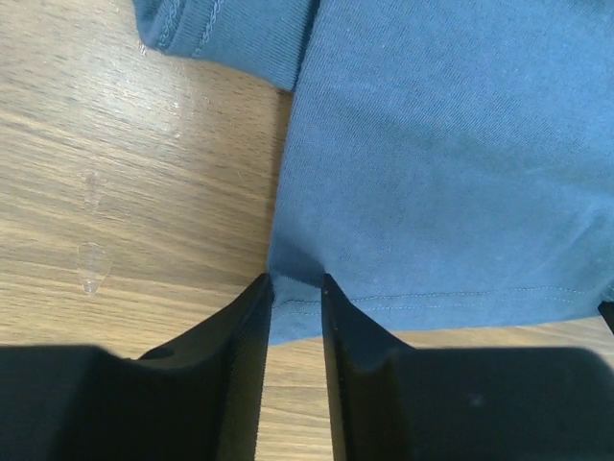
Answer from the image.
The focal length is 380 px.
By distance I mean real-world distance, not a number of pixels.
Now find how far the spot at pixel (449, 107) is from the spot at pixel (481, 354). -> About 0.098m.
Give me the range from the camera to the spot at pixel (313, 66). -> About 0.102m.
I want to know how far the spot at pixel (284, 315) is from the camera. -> About 0.162m.
